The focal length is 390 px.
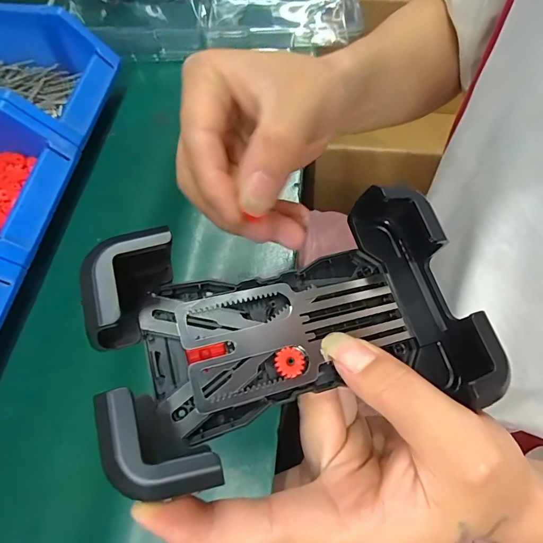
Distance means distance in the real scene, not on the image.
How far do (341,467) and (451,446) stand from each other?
0.041 metres

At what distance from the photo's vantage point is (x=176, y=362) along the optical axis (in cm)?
15.1

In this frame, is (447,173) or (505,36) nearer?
(505,36)

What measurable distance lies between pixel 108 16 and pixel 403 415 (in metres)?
0.570

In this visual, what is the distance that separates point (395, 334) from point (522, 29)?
0.668ft

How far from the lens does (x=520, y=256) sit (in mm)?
247

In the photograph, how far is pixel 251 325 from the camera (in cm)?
16.0

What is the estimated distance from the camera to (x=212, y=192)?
0.525 feet

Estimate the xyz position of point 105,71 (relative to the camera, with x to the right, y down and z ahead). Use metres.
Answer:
(-0.167, -0.201, 0.392)

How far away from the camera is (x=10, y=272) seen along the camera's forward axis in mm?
295

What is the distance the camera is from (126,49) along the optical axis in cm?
43.4

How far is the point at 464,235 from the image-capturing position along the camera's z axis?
278mm

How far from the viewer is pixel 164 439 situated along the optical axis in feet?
0.440

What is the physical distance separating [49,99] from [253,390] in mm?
406

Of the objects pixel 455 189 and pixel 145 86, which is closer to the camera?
pixel 455 189

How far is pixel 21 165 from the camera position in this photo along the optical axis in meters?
0.354

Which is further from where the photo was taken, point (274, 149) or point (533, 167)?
point (533, 167)

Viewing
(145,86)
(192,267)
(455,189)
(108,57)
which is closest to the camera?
(455,189)

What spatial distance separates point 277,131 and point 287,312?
7.5cm

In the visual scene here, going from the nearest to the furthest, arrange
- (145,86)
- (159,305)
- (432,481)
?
1. (432,481)
2. (159,305)
3. (145,86)

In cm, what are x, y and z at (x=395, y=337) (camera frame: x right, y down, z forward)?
(5.4, 2.9, 16.9)

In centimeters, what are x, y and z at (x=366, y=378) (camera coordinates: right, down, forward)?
(3.5, 4.0, 14.6)

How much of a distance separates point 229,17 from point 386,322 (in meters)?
0.476
